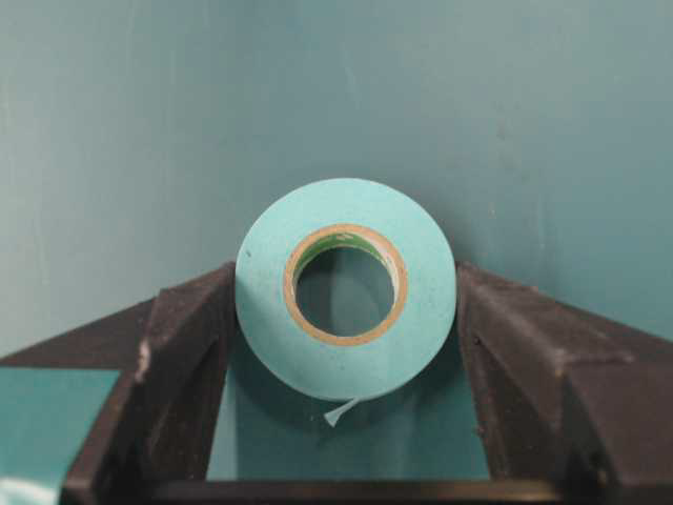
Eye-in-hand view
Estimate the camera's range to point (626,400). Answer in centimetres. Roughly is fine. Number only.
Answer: 8
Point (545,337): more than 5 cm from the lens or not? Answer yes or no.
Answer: yes
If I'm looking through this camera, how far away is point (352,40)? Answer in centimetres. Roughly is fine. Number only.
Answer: 19
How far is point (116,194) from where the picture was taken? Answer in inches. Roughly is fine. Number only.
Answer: 7
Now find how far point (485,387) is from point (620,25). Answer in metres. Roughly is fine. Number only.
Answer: 0.12
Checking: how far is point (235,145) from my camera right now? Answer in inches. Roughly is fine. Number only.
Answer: 7
